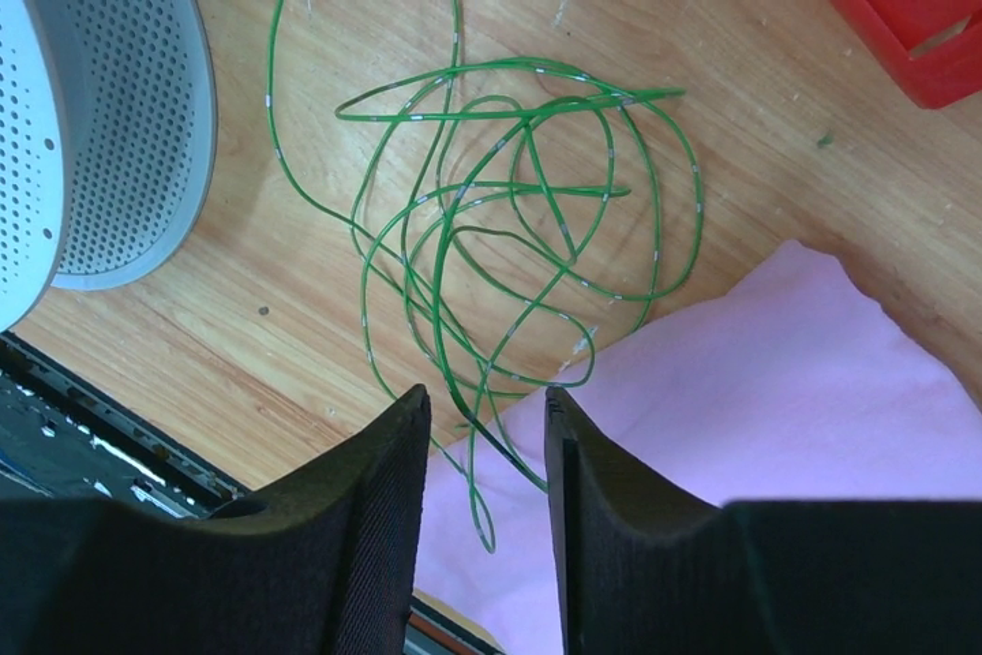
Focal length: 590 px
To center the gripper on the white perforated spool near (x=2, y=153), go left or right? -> I'd say left.
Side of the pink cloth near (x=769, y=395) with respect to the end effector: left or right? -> Pretty sure it's right.
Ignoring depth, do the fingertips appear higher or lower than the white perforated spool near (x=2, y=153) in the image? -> The fingertips are lower in the image.
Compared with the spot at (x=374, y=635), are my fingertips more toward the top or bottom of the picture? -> The fingertips are nearer the top of the picture than the spot at (x=374, y=635).
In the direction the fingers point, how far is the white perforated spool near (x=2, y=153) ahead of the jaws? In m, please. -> About 0.072 meters, forward only.
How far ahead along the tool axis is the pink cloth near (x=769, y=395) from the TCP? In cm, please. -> The pink cloth near (x=769, y=395) is 1.8 centimeters ahead.
